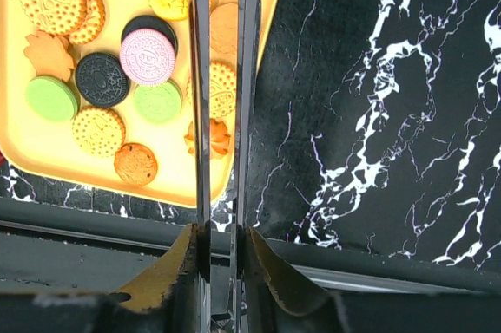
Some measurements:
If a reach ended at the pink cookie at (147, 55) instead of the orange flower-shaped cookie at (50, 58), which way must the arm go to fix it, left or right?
Left.
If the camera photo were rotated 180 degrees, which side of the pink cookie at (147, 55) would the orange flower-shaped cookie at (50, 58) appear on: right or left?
Right.
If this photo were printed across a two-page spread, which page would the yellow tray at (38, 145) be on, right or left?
Left.
